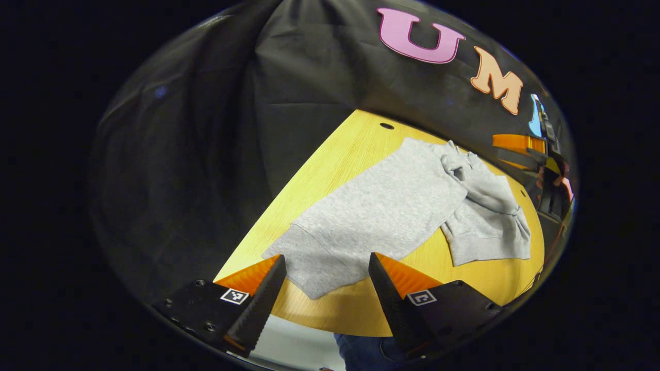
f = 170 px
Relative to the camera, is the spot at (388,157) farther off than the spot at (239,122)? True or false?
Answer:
False
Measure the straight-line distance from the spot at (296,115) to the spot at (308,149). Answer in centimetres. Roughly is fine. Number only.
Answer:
18
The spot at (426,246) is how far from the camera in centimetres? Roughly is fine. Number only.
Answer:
20
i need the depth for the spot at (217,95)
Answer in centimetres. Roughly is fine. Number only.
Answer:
30
